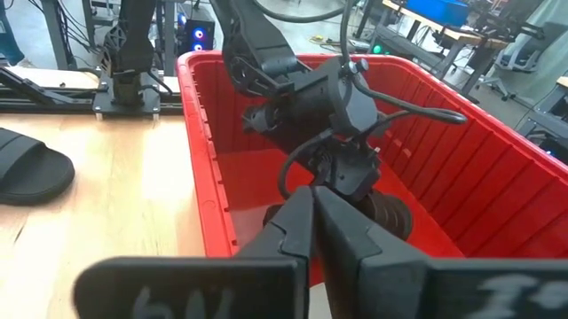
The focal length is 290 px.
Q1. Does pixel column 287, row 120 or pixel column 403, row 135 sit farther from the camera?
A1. pixel column 403, row 135

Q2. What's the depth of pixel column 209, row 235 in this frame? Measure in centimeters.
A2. 21

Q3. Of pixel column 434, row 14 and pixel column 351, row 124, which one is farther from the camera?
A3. pixel column 434, row 14

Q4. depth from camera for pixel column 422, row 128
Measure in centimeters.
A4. 55

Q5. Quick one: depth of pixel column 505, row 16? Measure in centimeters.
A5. 320

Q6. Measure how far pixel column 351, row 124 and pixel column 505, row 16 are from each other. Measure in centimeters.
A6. 410

